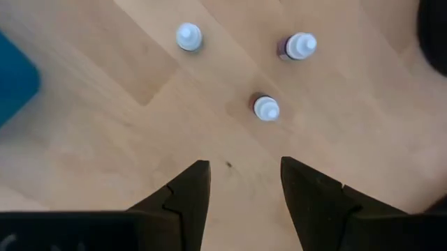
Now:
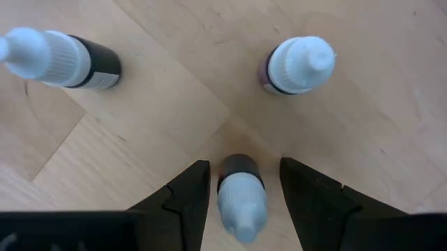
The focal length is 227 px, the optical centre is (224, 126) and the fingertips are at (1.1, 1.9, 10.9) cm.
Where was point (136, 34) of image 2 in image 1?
[211, 23]
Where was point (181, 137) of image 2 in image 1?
[232, 83]
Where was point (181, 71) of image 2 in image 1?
[235, 46]
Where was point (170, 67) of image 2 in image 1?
[229, 43]
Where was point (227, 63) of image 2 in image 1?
[260, 41]
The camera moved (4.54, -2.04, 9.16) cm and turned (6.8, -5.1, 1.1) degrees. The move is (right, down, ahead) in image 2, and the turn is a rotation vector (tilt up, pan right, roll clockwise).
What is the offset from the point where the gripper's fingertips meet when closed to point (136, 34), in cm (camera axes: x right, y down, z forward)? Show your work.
Match in image 1: (211, 23)
Lens distortion: small
Corrected for the turn = (211, 23) rotated by (-6.8, 5.1, -1.1) degrees = (230, 54)
Parallax in x = 230 - 136 = 94 px
Pixels from centre = 230 - 224 = 6 px
Depth = (focal length * move right - pixels from centre * move ahead) / parallax = (227 * 4.54 - 6 * 9.16) / 94 = (1030.58 - 54.96) / 94 = 975.62 / 94 = 10.4 cm
Right of the camera = (x - centre x) * depth / focal length = (136 - 224) * 10.4 / 227 = -4.0 cm
Down from the camera = (y - centre y) * depth / focal length = (34 - 126) * 10.4 / 227 = -4.2 cm
From the fingertips = (right, down, depth) - fingertips = (-4.0, -4.2, 10.4) - (1.1, 1.9, 10.9) = (-5.1, -6.1, -0.5) cm
Is that point where the fingertips would close? no
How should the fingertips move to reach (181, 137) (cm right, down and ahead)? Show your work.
Match in image 1: (232, 83)
Lens distortion: small
Corrected for the turn = (232, 83) rotated by (-6.8, 5.1, -1.1) degrees = (252, 110)
Parallax in x = 252 - 181 = 71 px
Pixels from centre = 252 - 224 = 28 px
Depth = (focal length * move right - pixels from centre * move ahead) / parallax = (227 * 4.54 - 28 * 9.16) / 71 = (1030.58 - 256.48) / 71 = 774.1 / 71 = 10.9 cm
Right of the camera = (x - centre x) * depth / focal length = (181 - 224) * 10.9 / 227 = -2.1 cm
Down from the camera = (y - centre y) * depth / focal length = (137 - 126) * 10.9 / 227 = 0.5 cm
From the fingertips = (right, down, depth) - fingertips = (-2.1, 0.5, 10.9) - (1.1, 1.9, 10.9) = (-3.2, -1.4, 0.0) cm
Is that point where the fingertips would close? maybe
